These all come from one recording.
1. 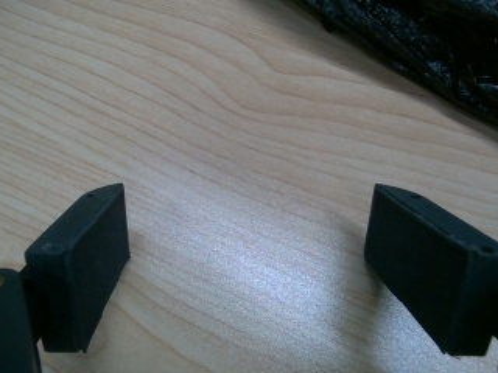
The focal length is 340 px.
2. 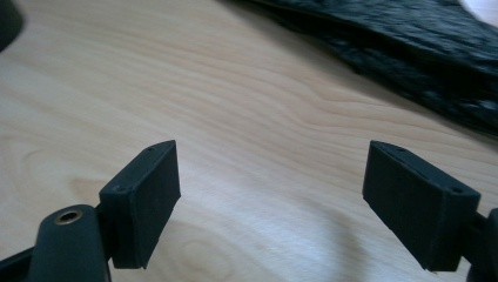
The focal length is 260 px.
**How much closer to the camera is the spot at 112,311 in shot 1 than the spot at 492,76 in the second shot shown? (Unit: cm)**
3.9 centimetres.

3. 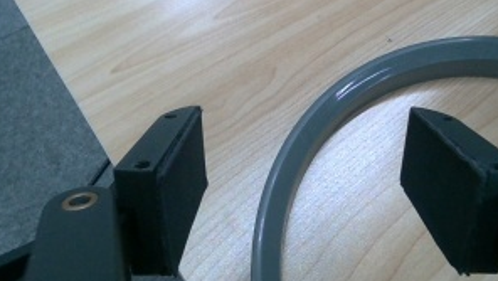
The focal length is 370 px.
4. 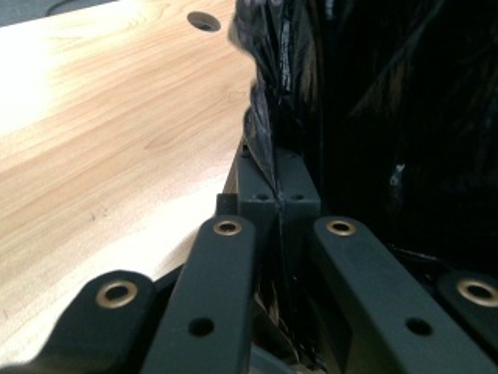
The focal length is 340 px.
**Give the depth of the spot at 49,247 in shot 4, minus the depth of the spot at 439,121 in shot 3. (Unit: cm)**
14.8 centimetres.

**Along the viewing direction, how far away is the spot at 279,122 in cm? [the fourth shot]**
~11.8 centimetres.

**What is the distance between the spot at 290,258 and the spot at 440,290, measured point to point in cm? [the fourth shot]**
~3.5 centimetres.

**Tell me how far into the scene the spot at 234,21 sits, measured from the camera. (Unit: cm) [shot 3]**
~25.0 centimetres.

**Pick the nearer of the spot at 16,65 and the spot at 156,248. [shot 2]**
The spot at 156,248.

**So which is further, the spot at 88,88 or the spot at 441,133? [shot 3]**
The spot at 88,88.

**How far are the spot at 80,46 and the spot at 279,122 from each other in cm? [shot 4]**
~35.1 centimetres.

